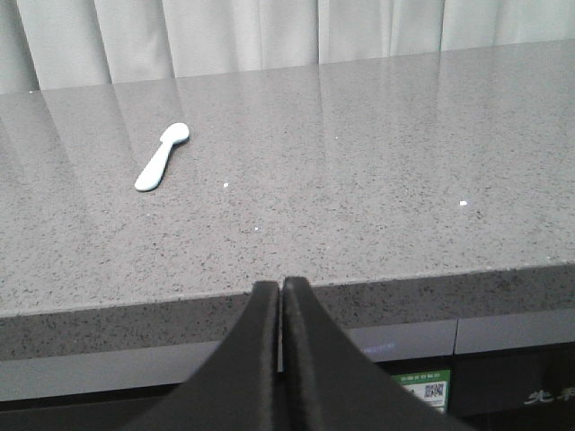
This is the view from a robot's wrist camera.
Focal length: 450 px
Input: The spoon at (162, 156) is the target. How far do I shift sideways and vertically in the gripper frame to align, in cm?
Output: 11.3 cm left and 6.1 cm down
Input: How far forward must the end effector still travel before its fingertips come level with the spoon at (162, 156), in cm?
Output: 35.0 cm
